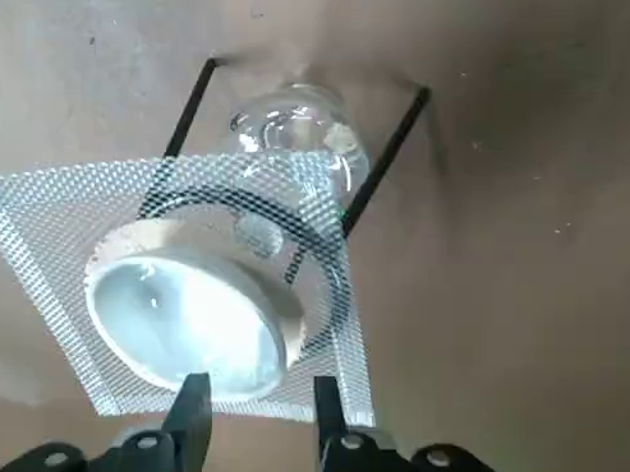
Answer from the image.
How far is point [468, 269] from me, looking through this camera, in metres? 0.301 m
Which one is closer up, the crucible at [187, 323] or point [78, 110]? The crucible at [187, 323]
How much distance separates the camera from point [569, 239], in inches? 10.8 in
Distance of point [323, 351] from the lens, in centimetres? 17.7 cm
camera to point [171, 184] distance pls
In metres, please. 0.148 m
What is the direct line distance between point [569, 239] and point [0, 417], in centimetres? 62.4 cm
